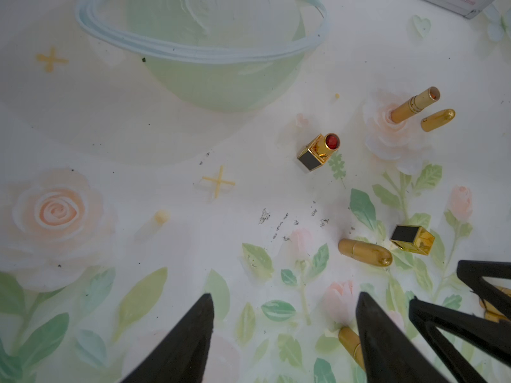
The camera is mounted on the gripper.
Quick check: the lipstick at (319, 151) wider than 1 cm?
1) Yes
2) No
1
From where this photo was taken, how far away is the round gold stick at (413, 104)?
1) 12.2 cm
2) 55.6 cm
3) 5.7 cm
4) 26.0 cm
4
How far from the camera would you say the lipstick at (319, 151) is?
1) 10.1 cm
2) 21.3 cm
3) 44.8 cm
2
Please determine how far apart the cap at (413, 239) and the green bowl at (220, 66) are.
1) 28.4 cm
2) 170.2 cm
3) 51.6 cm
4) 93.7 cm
1
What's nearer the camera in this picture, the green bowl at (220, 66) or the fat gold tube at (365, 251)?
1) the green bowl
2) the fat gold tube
2
